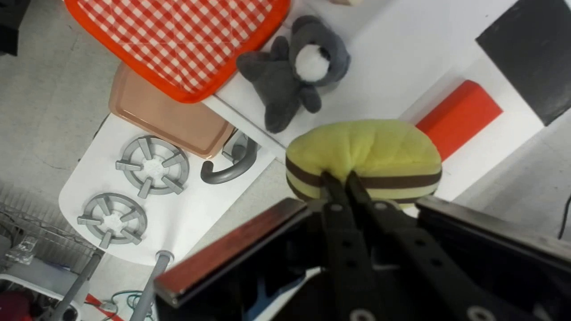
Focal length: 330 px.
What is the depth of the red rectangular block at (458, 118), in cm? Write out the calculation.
Physical size ~ 3.1 cm
Endpoints: (443, 100), (473, 136)
Size in pixels = sqrt((473 - 443)**2 + (136 - 100)**2) = 47 px
Depth = focal length * physical size / size in pixels = 330 * 3.1 / 47 = 21.8 cm
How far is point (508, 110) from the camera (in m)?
0.22
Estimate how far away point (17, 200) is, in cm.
120.7
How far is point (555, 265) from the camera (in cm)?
9.3
